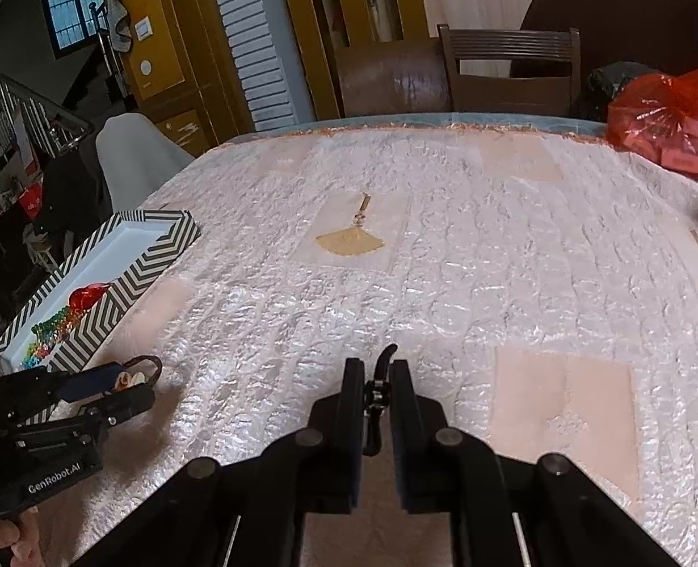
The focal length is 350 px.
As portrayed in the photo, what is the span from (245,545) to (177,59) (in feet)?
4.614

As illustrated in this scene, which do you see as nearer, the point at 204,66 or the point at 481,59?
the point at 481,59

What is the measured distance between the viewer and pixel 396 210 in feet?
1.164

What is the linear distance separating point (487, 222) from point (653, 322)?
0.179 m

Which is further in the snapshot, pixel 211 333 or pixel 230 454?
pixel 211 333

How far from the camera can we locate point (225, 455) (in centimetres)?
19.4

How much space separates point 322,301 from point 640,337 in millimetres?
247

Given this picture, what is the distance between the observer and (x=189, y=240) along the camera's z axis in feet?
1.313

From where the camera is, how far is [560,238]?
27.0 centimetres

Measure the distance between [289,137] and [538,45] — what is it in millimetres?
684

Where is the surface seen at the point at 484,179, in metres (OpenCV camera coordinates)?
(0.155, -0.119, 0.365)

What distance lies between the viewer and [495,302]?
23.8cm

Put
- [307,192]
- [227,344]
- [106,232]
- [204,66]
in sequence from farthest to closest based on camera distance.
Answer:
[204,66] → [106,232] → [307,192] → [227,344]

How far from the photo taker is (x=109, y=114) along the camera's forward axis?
263.9cm

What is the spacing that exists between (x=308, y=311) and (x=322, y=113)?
1.034 metres

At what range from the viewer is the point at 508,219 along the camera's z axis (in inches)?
11.98

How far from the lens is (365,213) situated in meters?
0.364

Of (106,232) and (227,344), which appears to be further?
(106,232)

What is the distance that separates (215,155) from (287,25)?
0.725 m

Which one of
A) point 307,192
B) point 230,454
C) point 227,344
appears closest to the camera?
point 230,454

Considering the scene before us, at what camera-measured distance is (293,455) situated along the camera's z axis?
0.067 metres

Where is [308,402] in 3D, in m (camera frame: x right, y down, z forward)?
(-0.027, 0.076, 0.214)

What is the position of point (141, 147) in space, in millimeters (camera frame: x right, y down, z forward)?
(-635, -404, 859)
